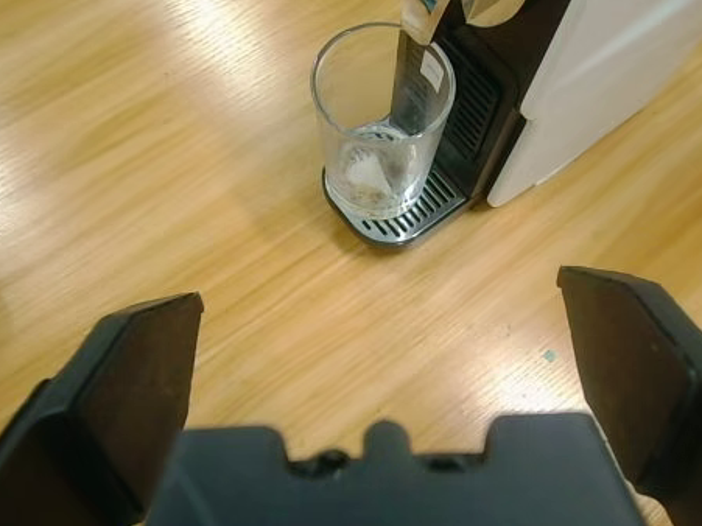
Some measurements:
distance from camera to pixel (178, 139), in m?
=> 0.360 m
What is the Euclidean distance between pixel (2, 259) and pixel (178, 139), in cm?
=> 14.3 cm
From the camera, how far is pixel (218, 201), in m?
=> 0.341 m
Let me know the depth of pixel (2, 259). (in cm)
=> 32.0 cm
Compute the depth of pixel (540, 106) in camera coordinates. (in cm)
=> 23.4 cm
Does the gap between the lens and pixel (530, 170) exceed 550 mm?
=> No
